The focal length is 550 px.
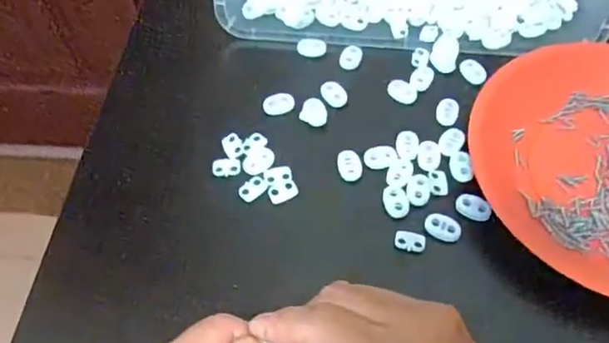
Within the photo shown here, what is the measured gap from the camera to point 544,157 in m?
0.372

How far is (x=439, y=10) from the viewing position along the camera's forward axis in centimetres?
43.2

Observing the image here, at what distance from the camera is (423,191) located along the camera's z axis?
1.176 feet

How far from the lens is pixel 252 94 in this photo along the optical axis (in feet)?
1.313

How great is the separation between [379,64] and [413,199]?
4.67 inches

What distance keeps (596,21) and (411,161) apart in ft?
0.624

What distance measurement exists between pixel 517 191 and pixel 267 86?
189mm

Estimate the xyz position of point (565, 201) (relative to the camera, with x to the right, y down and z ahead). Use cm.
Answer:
(16.8, 1.9, 35.3)

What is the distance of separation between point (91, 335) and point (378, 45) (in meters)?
0.286

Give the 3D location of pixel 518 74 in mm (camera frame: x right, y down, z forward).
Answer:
(151, -68, 385)

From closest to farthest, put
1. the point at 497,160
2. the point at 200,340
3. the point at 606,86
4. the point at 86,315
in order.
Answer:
1. the point at 200,340
2. the point at 86,315
3. the point at 497,160
4. the point at 606,86

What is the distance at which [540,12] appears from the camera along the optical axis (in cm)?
43.0

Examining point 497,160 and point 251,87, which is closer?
point 497,160

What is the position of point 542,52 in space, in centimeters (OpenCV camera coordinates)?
(17.2, -8.6, 39.5)

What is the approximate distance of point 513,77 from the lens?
15.07 inches

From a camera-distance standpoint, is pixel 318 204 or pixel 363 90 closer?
pixel 318 204

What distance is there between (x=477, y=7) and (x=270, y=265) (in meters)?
0.263

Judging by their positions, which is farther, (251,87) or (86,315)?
(251,87)

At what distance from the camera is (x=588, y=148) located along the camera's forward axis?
1.232 feet

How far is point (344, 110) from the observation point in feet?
1.296

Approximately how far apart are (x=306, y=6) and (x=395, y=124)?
0.404 ft

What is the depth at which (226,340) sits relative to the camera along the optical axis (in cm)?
24.6

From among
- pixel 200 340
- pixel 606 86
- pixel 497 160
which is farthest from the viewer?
pixel 606 86
